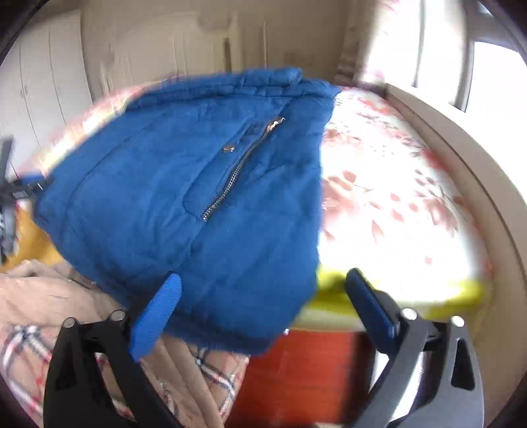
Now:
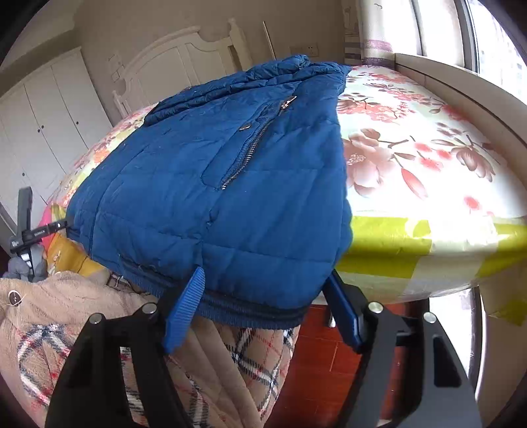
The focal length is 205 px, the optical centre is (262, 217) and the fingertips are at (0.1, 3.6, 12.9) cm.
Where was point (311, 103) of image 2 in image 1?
[298, 134]
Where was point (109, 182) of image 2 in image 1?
[83, 175]
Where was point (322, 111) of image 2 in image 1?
[308, 149]
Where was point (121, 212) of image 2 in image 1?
[97, 220]
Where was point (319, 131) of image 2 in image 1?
[302, 175]
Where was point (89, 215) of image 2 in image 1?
[60, 208]
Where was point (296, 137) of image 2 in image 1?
[279, 176]
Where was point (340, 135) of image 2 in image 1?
[321, 180]
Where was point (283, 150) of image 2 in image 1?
[266, 189]
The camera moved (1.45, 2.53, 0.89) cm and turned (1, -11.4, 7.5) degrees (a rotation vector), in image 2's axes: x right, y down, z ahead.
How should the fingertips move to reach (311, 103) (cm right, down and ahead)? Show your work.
In image 1: (298, 134)
Lens distortion: too large to triangulate
Estimated depth ≈ 18.3 cm
Right of the camera ≈ 5.0 cm
Down from the camera ≈ -11.8 cm
From the fingertips = (right, down, depth) − fingertips = (5.0, -11.8, 18.3) − (0.1, 3.6, 12.9) = (4.9, -15.4, 5.4) cm
Between the fingers? no
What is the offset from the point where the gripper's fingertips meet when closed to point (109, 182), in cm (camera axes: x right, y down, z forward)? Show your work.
In image 1: (83, 175)
Lens distortion: too large to triangulate
Estimated depth ≈ 21.6 cm
Right of the camera ≈ -20.7 cm
Down from the camera ≈ -4.8 cm
From the fingertips = (right, down, depth) − fingertips = (-20.7, -4.8, 21.6) − (0.1, 3.6, 12.9) = (-20.8, -8.4, 8.7) cm
Between the fingers? no
